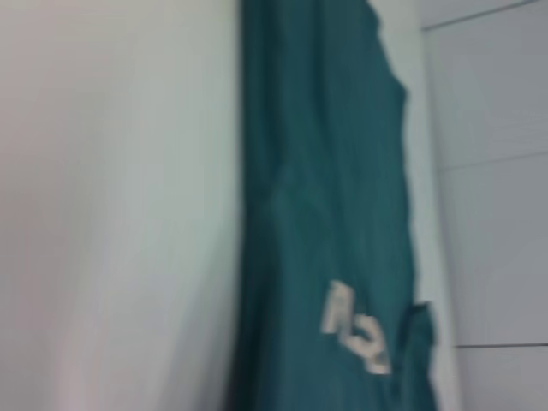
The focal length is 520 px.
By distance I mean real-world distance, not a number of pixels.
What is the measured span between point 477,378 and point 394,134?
514 millimetres

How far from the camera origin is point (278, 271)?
0.298 m

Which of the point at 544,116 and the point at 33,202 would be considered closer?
the point at 33,202

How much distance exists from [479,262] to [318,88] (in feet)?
2.350

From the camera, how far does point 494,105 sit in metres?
1.128

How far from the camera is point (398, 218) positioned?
625 millimetres

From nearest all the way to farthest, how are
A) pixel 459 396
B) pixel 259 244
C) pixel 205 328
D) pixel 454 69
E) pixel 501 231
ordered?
pixel 205 328
pixel 259 244
pixel 459 396
pixel 501 231
pixel 454 69

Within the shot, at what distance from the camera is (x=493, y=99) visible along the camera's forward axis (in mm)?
1134

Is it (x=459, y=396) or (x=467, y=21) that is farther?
(x=467, y=21)

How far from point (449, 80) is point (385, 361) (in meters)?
0.913

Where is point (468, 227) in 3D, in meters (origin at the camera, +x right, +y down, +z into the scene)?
(0.401, 0.037, 1.053)

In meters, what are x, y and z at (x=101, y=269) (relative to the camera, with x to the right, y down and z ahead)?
(-0.060, 0.022, 0.189)

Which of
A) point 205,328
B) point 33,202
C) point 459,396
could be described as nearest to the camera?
point 33,202

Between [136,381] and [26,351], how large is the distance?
50 millimetres

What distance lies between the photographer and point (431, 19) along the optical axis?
123.3cm

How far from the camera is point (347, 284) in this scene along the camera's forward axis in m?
0.410

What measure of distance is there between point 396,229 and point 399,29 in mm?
422

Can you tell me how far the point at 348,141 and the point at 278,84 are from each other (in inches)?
5.06

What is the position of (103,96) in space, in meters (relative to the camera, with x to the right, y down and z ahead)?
(-0.064, -0.044, 0.204)

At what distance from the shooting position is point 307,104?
403 mm

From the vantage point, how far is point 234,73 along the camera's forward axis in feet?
1.011

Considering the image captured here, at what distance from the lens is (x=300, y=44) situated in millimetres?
415
